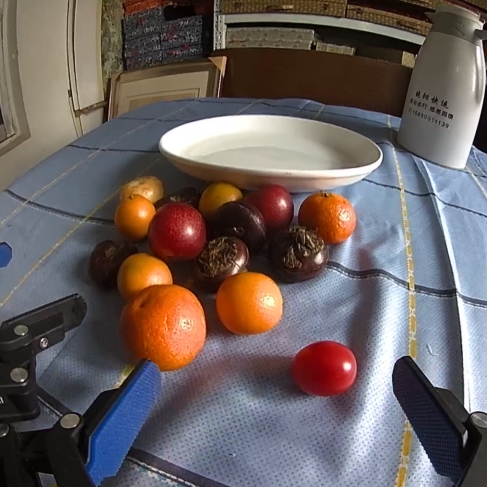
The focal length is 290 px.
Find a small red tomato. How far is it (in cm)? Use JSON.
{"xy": [323, 368], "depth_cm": 12.9}
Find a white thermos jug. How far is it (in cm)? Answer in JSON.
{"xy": [440, 117], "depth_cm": 34.9}
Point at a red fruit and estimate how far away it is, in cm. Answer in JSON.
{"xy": [178, 227], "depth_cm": 16.2}
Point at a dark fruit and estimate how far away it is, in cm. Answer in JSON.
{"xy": [108, 254], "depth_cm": 18.2}
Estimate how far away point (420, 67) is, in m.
0.33
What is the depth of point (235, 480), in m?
0.10
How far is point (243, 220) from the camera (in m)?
0.19
